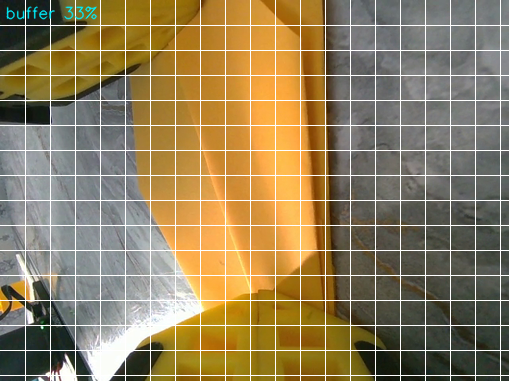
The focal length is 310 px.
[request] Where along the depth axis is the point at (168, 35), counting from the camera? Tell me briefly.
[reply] Close to 3.8 inches.
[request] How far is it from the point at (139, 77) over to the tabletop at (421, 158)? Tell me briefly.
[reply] Best guess: 4.1 inches.
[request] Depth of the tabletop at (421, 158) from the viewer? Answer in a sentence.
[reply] That's 2.3 inches.
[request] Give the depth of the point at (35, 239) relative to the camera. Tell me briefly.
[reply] 16.1 inches from the camera.
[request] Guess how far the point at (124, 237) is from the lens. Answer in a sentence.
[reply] The point at (124, 237) sits about 6.8 inches away.
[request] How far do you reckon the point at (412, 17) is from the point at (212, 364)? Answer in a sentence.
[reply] They're about 2.9 inches apart.
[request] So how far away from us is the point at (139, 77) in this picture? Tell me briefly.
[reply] 4.7 inches.
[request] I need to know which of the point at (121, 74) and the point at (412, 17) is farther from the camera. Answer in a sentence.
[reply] The point at (121, 74) is further away.
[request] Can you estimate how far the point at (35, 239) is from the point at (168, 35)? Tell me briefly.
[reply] Around 16.8 inches.
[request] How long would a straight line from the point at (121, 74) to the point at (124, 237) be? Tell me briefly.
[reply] roughly 3.7 inches
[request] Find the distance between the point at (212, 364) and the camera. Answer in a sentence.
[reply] It's roughly 2.3 inches from the lens.
